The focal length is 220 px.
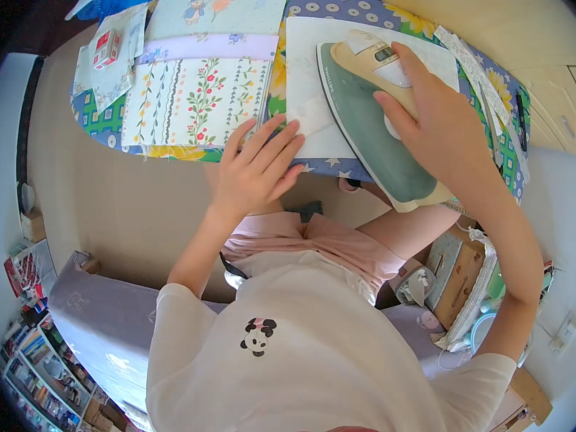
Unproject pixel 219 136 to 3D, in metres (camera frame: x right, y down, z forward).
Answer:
(-0.086, -0.098, 0.253)

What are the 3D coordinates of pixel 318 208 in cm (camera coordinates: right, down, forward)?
(10.1, -2.4, 73.6)

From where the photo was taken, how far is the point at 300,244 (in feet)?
1.56

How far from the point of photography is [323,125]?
260mm

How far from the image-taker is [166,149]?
0.832ft

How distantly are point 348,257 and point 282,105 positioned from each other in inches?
13.39

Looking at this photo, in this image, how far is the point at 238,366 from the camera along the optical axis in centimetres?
18.8

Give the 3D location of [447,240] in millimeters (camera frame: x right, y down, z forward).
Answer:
(645, 98, 728)

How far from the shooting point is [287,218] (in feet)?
1.77

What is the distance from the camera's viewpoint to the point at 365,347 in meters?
0.21

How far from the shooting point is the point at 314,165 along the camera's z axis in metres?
0.27

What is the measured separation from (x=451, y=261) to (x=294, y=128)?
826 millimetres

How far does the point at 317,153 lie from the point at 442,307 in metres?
0.86

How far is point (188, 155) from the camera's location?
261 mm

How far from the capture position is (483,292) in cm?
46.9
